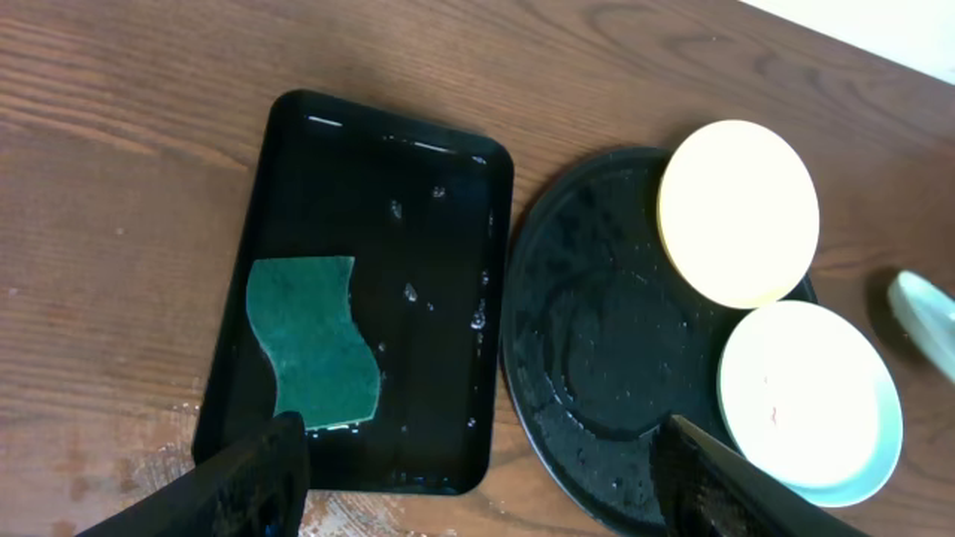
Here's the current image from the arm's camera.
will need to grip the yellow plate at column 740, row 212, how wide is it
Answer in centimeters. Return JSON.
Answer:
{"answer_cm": 18.3}
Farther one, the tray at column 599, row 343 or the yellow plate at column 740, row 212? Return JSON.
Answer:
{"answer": "yellow plate"}
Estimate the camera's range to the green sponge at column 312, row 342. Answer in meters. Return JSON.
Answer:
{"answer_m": 0.345}
